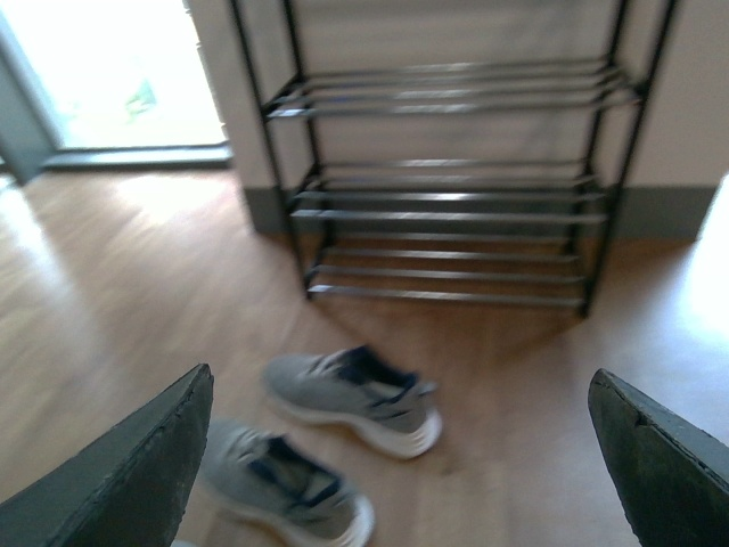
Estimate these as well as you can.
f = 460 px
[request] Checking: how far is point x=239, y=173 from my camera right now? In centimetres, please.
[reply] It's 104.2 centimetres away.
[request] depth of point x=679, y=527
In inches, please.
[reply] Approximately 2.9 inches.
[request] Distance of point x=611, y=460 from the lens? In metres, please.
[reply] The camera is 0.091 metres from point x=611, y=460.
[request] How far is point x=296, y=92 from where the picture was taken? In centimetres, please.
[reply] Roughly 73.8 centimetres.
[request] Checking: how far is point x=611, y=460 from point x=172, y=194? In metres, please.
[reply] Estimated: 1.375 metres.
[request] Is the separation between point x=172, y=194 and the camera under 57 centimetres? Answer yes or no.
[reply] No
